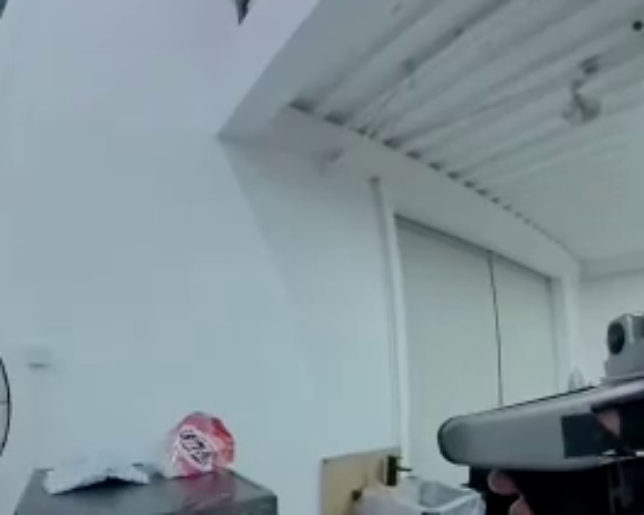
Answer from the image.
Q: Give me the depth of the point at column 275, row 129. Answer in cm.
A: Its depth is about 212.5 centimeters.
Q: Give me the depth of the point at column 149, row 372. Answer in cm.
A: Its depth is about 131.2 centimeters.
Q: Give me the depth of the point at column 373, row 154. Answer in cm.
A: Its depth is about 261.6 centimeters.
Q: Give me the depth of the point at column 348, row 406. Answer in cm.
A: Its depth is about 194.2 centimeters.
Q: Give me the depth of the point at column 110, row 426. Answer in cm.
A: Its depth is about 113.8 centimeters.
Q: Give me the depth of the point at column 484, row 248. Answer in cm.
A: Its depth is about 376.7 centimeters.
